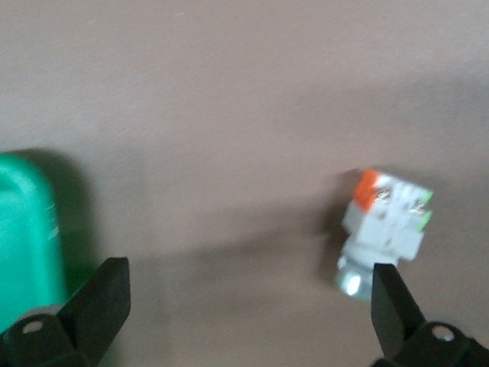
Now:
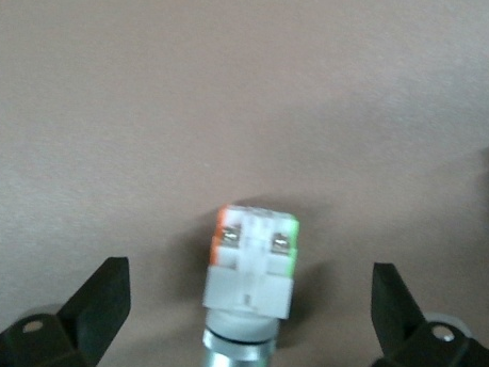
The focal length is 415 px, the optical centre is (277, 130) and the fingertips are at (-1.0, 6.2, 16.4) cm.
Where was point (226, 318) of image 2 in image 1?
[368, 252]
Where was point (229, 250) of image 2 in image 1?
[382, 205]
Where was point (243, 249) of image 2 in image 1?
[393, 206]
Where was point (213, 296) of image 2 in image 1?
[365, 235]
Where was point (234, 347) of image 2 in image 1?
[369, 272]
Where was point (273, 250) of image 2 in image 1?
[413, 210]
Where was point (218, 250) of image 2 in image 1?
[374, 203]
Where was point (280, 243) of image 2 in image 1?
[419, 207]
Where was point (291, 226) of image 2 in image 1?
[428, 196]
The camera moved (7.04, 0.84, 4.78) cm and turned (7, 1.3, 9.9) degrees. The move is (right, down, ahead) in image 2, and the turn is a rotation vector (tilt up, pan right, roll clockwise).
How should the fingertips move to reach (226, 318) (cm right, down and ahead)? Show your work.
Match in image 1: (368, 252)
Lens distortion: small
Without the rotation = (368, 252) rotated by (-7, -1.3, -9.9) degrees = (387, 291)
Disparity in x = 387 - 226 = 161 px
Pixels from centre = 387 - 277 = 110 px
Depth = (focal length × move right - pixels from centre × move ahead) / disparity = (415 × 7.04 - 110 × 4.78) / 161 = (2921.6 - 525.8) / 161 = 2395.8 / 161 = 14.9 cm
Right of the camera = (x - centre x) × depth / focal length = (226 - 277) × 14.9 / 415 = -1.8 cm
Down from the camera = (y - centre y) × depth / focal length = (318 - 130) × 14.9 / 415 = 6.7 cm
Offset = (right, down, depth) - fingertips = (-1.8, 6.7, 14.9) - (-1.0, 6.2, 16.4) = (-0.8, 0.5, -1.5) cm
Is that point where the fingertips would close? yes
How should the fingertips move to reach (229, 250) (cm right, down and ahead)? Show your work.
Match in image 1: (382, 205)
Lens distortion: small
Without the rotation = (382, 205) rotated by (-7, -1.3, -9.9) degrees = (391, 239)
Disparity in x = 391 - 229 = 162 px
Pixels from centre = 391 - 277 = 114 px
Depth = (focal length × move right - pixels from centre × move ahead) / disparity = (415 × 7.04 - 114 × 4.78) / 162 = (2921.6 - 544.92) / 162 = 2376.68 / 162 = 14.7 cm
Right of the camera = (x - centre x) × depth / focal length = (229 - 277) × 14.7 / 415 = -1.7 cm
Down from the camera = (y - centre y) × depth / focal length = (250 - 130) × 14.7 / 415 = 4.3 cm
Offset = (right, down, depth) - fingertips = (-1.7, 4.3, 14.7) - (-1.0, 6.2, 16.4) = (-0.7, -1.9, -1.7) cm
Is that point where the fingertips would close? no
